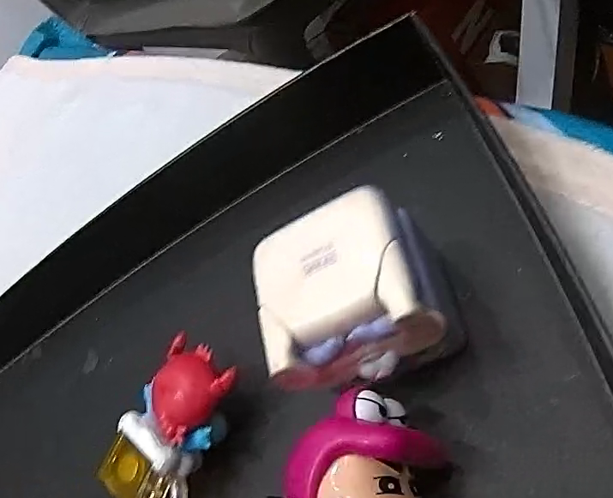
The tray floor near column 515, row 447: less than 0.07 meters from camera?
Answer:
No.
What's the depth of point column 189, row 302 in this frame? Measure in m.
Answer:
0.248
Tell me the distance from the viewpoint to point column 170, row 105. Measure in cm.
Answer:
34.8
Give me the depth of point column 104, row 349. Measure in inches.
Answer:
10.4
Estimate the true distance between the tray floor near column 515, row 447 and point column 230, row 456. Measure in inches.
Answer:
3.8
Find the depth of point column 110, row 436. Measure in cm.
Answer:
23.9
